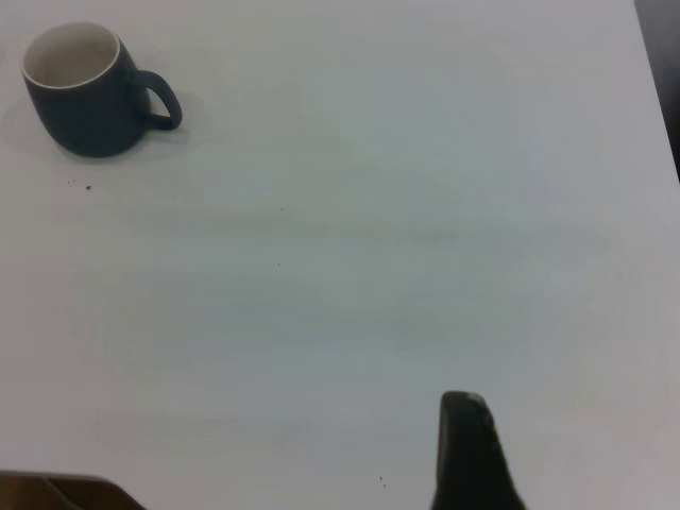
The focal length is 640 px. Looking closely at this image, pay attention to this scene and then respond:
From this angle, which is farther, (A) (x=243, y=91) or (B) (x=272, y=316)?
(A) (x=243, y=91)

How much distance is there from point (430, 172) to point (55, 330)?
0.337 m

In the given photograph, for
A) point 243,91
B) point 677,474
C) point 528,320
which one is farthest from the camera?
point 243,91

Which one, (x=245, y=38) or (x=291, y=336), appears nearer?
(x=291, y=336)

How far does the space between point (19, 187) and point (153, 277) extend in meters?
0.159

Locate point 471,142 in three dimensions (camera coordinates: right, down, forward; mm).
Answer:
(125, -107, 590)

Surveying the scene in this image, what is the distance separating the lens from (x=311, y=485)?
0.446 metres

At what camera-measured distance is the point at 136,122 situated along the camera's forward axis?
0.580 meters

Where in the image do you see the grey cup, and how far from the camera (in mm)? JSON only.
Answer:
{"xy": [85, 90], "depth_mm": 520}

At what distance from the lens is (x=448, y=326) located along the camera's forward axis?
501mm

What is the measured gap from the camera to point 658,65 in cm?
90.5

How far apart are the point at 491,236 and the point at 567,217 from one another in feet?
0.223

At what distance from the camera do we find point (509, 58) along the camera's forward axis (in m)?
0.640

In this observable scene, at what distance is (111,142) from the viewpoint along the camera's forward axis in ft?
1.887

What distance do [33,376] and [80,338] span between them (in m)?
0.042

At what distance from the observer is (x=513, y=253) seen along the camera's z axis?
531 millimetres

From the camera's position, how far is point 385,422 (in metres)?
0.465

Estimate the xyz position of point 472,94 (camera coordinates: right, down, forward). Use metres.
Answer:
(0.131, -0.159, 0.618)
